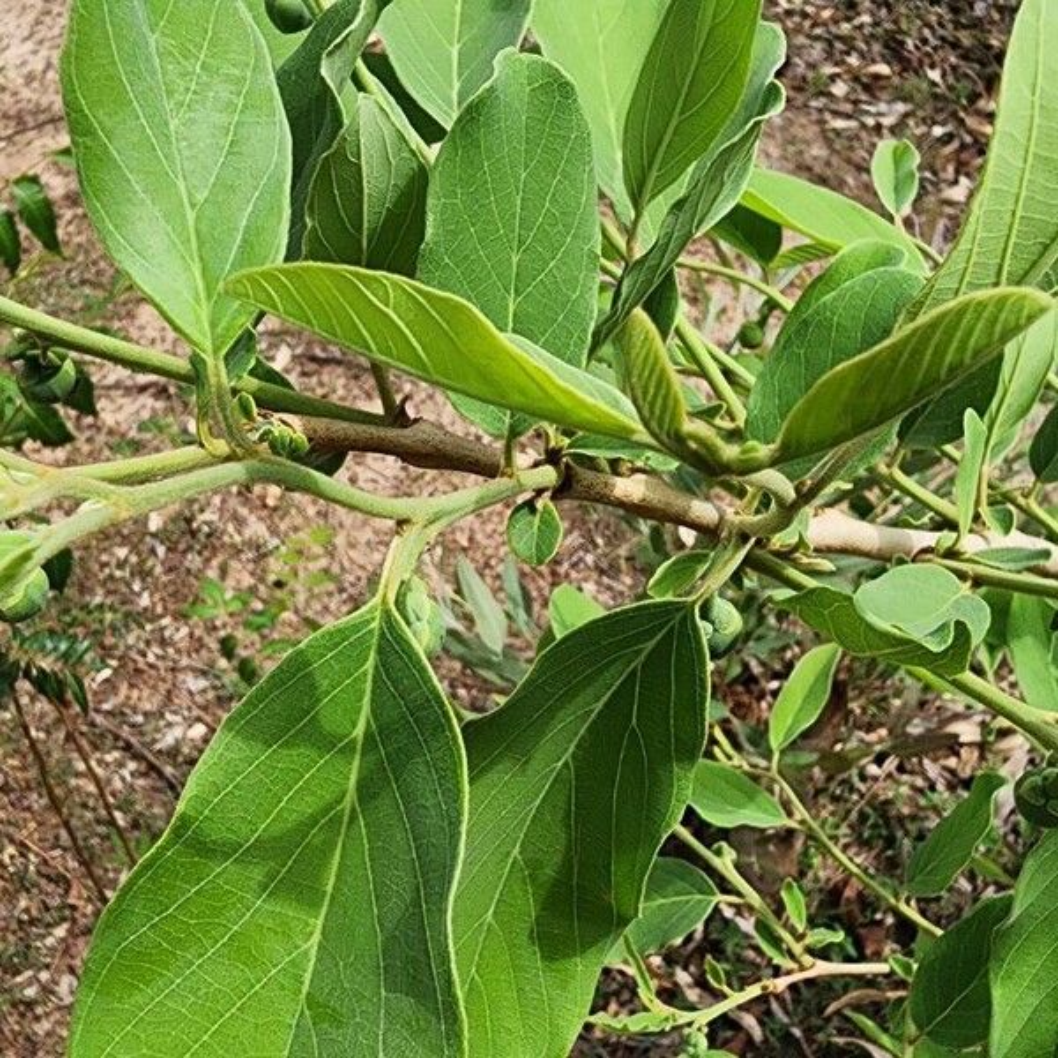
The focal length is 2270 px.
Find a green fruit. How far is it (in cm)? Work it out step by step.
Position in the image: (422, 616)
Opposite edges: (409, 579), (436, 653)
Span in pixels = √((436 − 409)² + (653 − 579)²) = 79 px
Real span ≈ 1.8 cm
Distance from the camera = focal length × real span ÷ span in pixels = 2270 × 1.8 ÷ 79 = 51.7 cm
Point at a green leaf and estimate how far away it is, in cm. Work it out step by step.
Position in the image: (436, 342)
Opposite edges: (245, 272), (648, 438)
Span in pixels = √((648 − 245)² + (438 − 272)²) = 436 px
Real span ≈ 7.9 cm
Distance from the camera = focal length × real span ÷ span in pixels = 2270 × 7.9 ÷ 436 = 41.1 cm
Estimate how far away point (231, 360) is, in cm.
52.8
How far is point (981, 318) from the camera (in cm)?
38.8
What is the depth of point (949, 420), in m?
0.643
